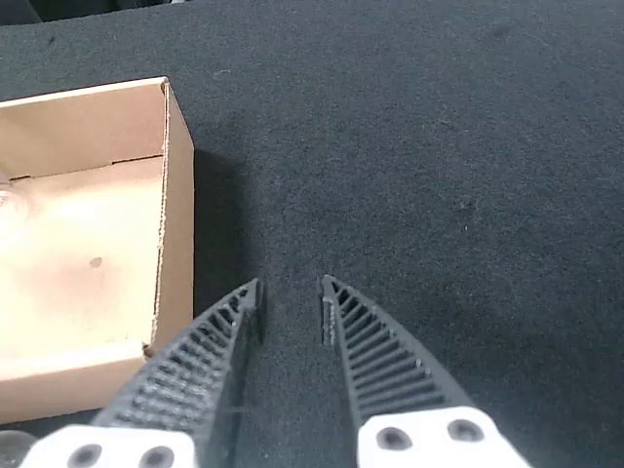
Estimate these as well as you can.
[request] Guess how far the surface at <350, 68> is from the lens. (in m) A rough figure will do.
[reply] About 0.31 metres
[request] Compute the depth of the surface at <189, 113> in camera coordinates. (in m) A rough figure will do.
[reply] About 0.30 metres
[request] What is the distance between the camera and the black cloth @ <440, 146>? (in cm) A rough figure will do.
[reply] About 26 centimetres
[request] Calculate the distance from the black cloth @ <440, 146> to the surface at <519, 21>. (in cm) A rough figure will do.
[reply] About 14 centimetres
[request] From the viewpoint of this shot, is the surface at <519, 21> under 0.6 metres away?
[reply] Yes
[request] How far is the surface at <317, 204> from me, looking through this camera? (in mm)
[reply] About 247 millimetres
